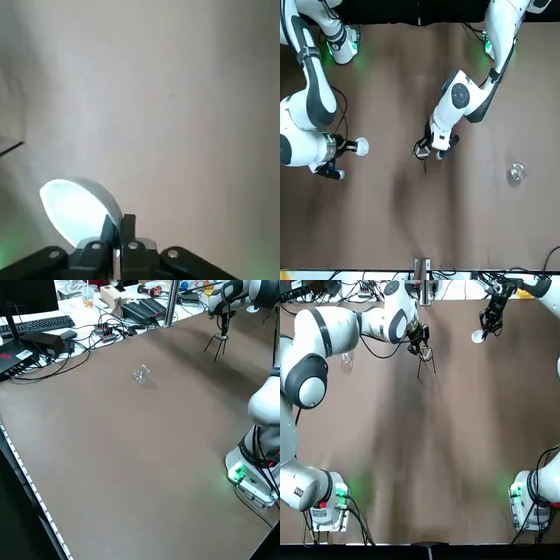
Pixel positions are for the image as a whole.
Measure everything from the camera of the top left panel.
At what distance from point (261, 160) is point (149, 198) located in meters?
0.188

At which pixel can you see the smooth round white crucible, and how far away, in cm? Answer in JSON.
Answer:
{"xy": [80, 208], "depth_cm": 16.7}

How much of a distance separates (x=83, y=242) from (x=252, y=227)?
38.3cm

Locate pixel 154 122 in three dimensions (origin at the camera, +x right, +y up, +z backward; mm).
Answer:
(21, 25, -342)

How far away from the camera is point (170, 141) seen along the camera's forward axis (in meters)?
0.352

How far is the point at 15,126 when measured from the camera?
38.6cm

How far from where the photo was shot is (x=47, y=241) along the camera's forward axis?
0.535 meters

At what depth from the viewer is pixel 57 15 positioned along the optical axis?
29.0cm

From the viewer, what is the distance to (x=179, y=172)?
378mm

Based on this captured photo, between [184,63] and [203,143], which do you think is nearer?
[184,63]

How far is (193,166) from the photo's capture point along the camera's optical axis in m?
0.368

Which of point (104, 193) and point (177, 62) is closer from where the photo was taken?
point (104, 193)

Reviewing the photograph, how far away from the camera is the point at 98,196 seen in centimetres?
13.9

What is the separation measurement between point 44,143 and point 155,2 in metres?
0.269

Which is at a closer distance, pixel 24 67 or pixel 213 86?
pixel 213 86

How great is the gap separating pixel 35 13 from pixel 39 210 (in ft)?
1.206

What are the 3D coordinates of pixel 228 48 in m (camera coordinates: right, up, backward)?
(0.102, 0.106, -0.279)

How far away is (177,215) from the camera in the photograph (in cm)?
42.4
